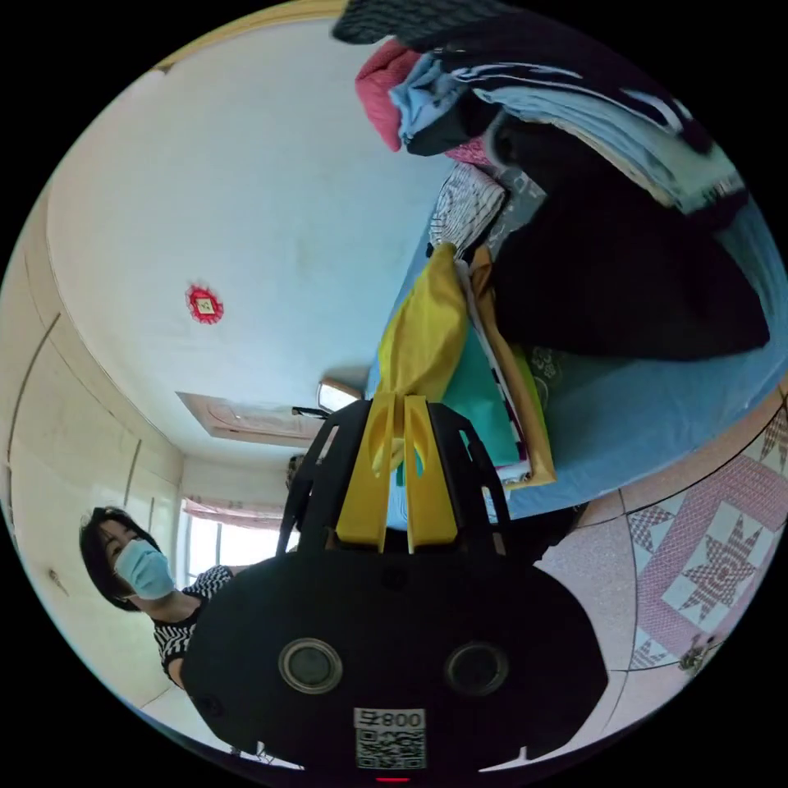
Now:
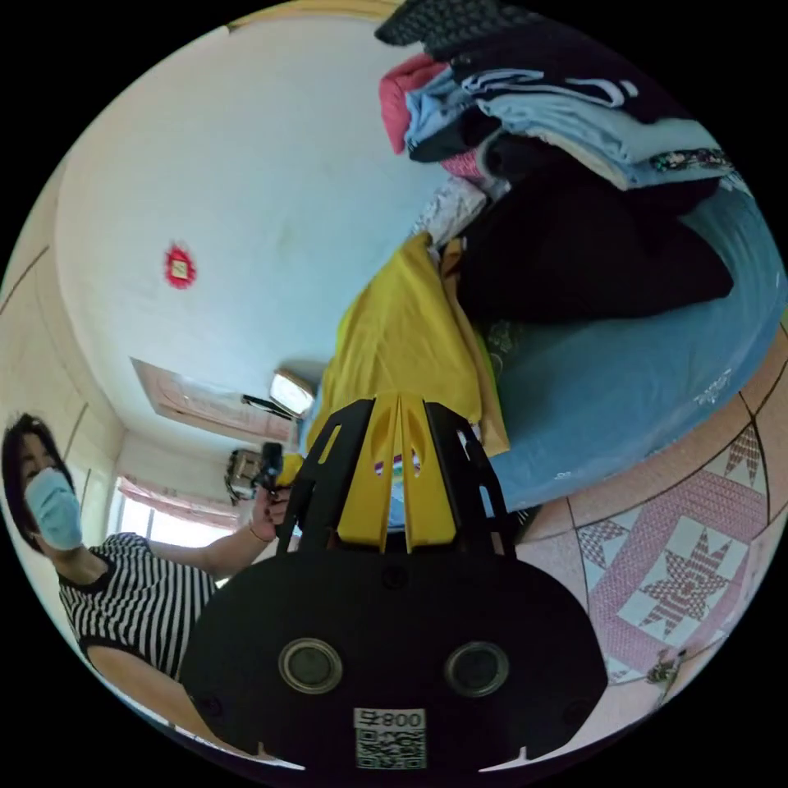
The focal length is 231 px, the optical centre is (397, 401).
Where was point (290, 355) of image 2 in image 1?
[332, 364]
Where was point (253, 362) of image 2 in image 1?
[297, 375]
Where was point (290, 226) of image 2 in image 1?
[305, 246]
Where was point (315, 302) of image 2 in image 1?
[347, 312]
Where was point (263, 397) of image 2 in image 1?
[313, 406]
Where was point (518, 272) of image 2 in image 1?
[560, 308]
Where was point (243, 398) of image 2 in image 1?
[293, 410]
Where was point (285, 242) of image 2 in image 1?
[304, 262]
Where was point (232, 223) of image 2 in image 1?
[247, 255]
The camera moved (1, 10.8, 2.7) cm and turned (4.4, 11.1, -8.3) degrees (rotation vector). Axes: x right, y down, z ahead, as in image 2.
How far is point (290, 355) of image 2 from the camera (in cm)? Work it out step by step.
In image 1: (332, 364)
Lens distortion: too large to triangulate
Estimated depth ≈ 175.5 cm
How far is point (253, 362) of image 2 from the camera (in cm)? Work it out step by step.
In image 1: (297, 375)
Lens distortion: too large to triangulate
Estimated depth ≈ 178.9 cm
